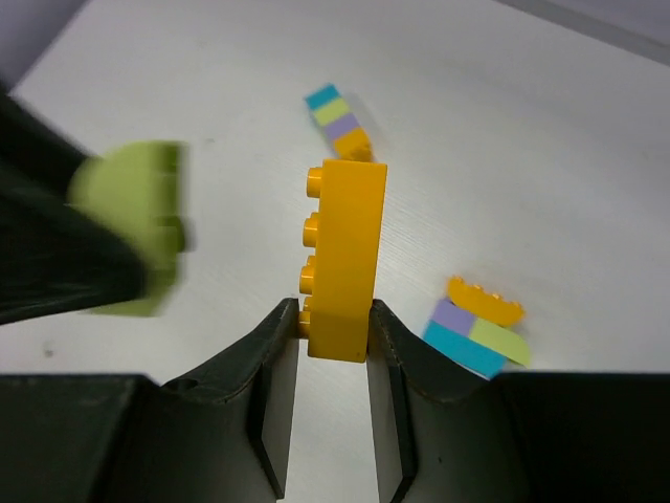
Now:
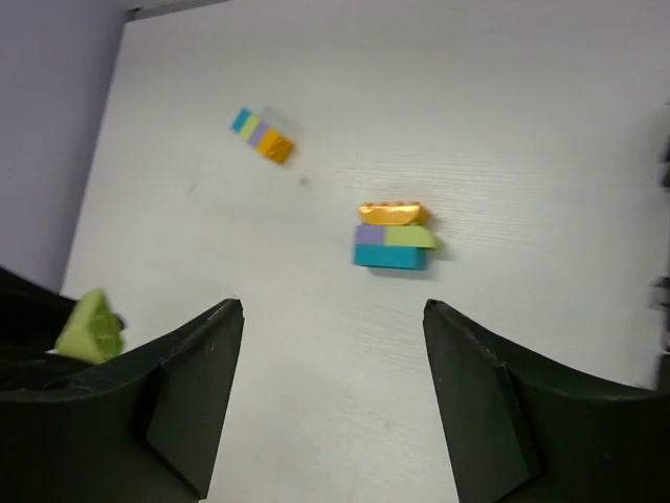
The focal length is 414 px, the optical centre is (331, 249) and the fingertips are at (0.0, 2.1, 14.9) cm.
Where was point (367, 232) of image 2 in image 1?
[451, 312]
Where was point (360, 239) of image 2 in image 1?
[439, 316]
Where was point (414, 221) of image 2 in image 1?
[511, 326]
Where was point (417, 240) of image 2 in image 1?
[510, 350]
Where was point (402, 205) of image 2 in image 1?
[502, 300]
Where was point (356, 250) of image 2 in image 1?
[429, 327]
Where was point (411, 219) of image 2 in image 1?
[510, 322]
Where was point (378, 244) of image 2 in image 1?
[461, 334]
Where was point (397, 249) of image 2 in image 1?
[483, 350]
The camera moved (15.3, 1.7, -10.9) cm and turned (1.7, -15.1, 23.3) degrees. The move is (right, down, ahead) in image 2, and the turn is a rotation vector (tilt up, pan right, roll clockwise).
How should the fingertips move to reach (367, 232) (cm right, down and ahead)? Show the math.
Same point in image 1: (451, 312)
Lens distortion: small
With the camera's turn undone = (451, 312) rotated by (-1.7, 15.1, -23.3) degrees = (601, 250)
Shift in x = 601 - 367 = 234 px
Pixels from centre = 601 - 331 = 270 px
Depth = (focal length * move right - pixels from centre * move ahead) / shift = (414 * 15.3 - 270 * (-10.9)) / 234 = (6334.2 - (-2943)) / 234 = 9277.2 / 234 = 39.6 cm
Right of the camera = (x - centre x) * depth / focal length = (367 - 331) * 39.6 / 414 = 3.4 cm
Down from the camera = (y - centre y) * depth / focal length = (232 - 249) * 39.6 / 414 = -1.6 cm
Offset = (right, down, depth) - fingertips = (3.4, -1.6, 39.6) - (0.0, 2.1, 14.9) = (3.4, -3.7, 24.7) cm
If I closed now, would that point be between the fingertips? no
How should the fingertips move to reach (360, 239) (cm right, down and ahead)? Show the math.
Same point in image 1: (439, 316)
Lens distortion: small
With the camera's turn undone = (439, 316) rotated by (-1.7, 15.1, -23.3) degrees = (589, 259)
Shift in x = 589 - 360 = 229 px
Pixels from centre = 589 - 331 = 258 px
Depth = (focal length * move right - pixels from centre * move ahead) / shift = (414 * 15.3 - 258 * (-10.9)) / 229 = (6334.2 - (-2812.2)) / 229 = 9146.4 / 229 = 39.9 cm
Right of the camera = (x - centre x) * depth / focal length = (360 - 331) * 39.9 / 414 = 2.8 cm
Down from the camera = (y - centre y) * depth / focal length = (239 - 249) * 39.9 / 414 = -1.0 cm
Offset = (right, down, depth) - fingertips = (2.8, -1.0, 39.9) - (0.0, 2.1, 14.9) = (2.8, -3.1, 25.0) cm
If I closed now, would that point be between the fingertips? no
